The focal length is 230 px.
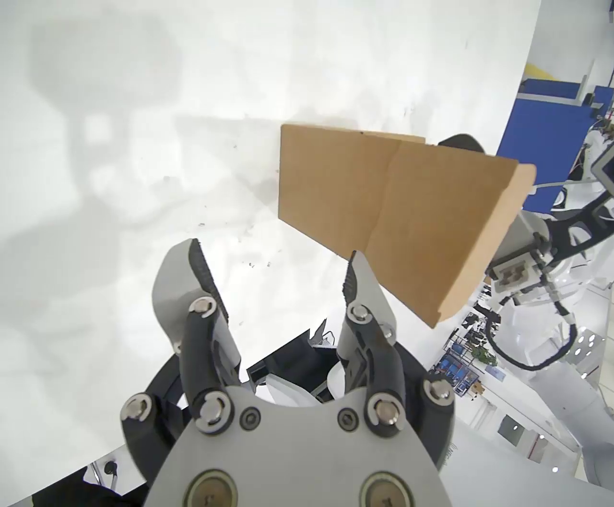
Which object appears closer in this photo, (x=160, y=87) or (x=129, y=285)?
(x=160, y=87)

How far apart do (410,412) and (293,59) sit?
21.5 centimetres

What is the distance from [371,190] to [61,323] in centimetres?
22.1

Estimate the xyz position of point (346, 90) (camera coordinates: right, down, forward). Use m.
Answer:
(0.042, -0.150, 0.199)

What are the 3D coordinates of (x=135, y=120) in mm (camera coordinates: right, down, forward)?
(-92, -78, 123)

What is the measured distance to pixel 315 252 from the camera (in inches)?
11.00

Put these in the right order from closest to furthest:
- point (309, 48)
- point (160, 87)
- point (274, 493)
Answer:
point (274, 493) → point (160, 87) → point (309, 48)

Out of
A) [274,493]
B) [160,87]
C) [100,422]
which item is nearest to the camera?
[274,493]

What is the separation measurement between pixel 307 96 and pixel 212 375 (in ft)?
0.66

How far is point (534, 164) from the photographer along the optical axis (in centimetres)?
82.0

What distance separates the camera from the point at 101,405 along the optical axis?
19.1cm

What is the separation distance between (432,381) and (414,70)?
1.009 ft

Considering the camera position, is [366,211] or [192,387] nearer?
[192,387]

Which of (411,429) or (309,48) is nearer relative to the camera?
(411,429)

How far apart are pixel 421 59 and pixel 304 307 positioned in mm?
323

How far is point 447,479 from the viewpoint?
0.32m

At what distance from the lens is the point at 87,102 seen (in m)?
0.11

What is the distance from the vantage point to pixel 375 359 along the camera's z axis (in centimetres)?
7.2

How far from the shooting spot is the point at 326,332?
1.91 m

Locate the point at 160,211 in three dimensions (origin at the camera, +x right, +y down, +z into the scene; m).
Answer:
(-0.095, -0.033, 0.154)

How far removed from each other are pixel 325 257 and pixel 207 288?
21.6 cm

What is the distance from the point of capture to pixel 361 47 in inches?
7.36

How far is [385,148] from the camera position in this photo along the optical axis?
0.406 ft
